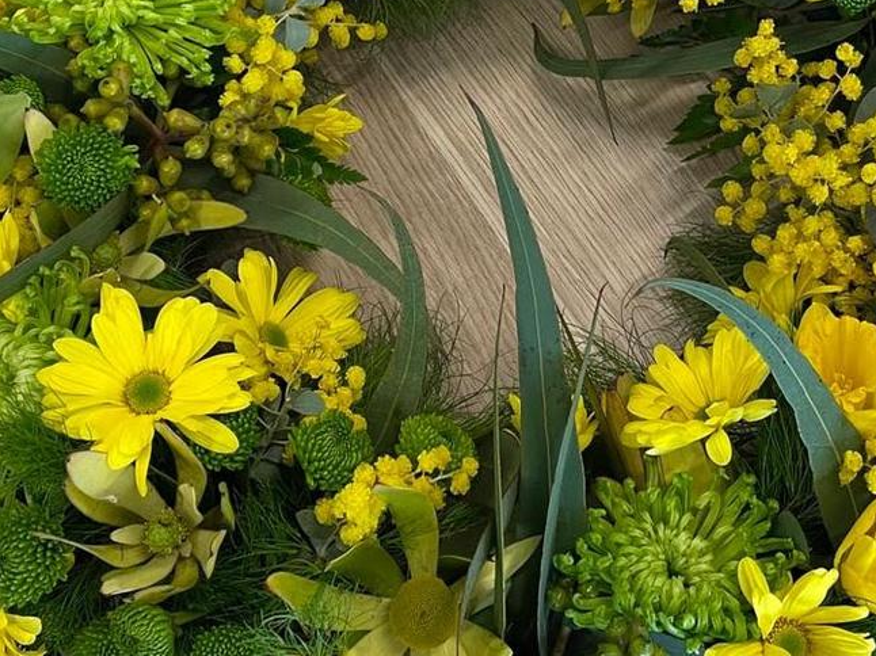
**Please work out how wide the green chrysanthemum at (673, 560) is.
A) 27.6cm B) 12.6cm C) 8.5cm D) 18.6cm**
C

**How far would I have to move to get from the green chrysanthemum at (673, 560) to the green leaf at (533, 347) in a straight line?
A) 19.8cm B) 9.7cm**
B

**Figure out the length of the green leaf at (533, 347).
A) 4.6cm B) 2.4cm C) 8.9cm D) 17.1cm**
D

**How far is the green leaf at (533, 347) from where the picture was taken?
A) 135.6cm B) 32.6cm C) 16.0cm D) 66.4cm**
D

